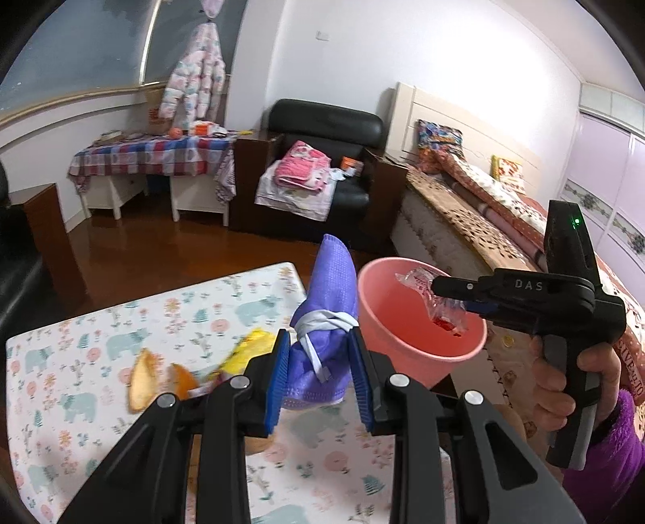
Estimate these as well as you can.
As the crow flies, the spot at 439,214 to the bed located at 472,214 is 0.172 m.
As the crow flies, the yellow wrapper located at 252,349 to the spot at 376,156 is 1.321 m.
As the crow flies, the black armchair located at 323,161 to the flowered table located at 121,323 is 1.327 m.
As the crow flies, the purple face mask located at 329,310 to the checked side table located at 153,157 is 1.498 m.
